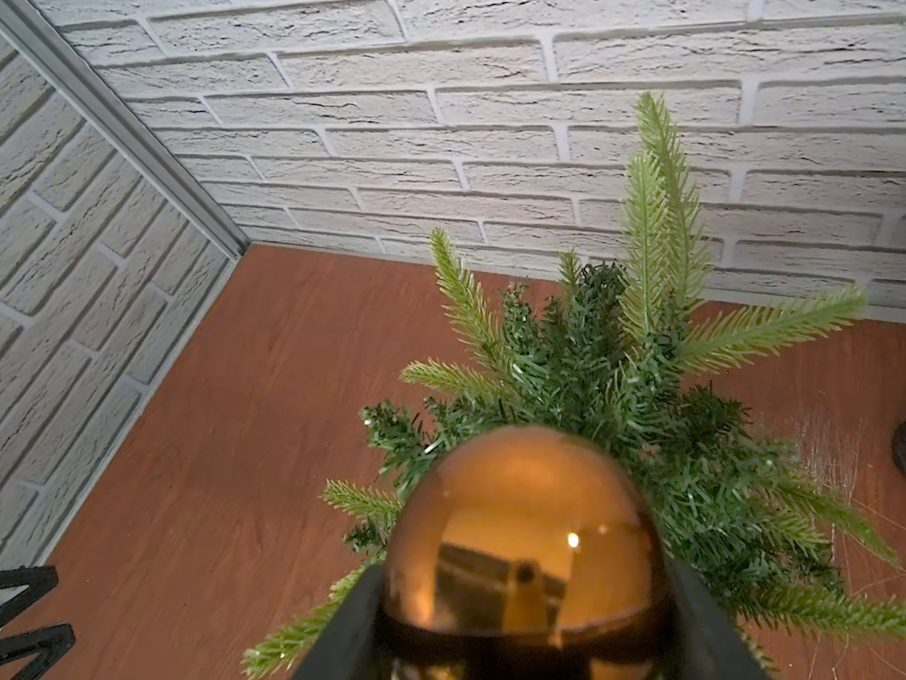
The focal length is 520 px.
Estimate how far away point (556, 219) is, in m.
0.610
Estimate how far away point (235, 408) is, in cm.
68.5
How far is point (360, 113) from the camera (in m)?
0.579
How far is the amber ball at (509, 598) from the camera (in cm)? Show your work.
True span ≈ 4.4 cm
Edge pixels: (384, 598), (671, 598)
Span in pixels = 671 - 384 = 287 px
Distance from the camera = focal length × true span / span in pixels = 520 × 4.4 / 287 = 8.0 cm
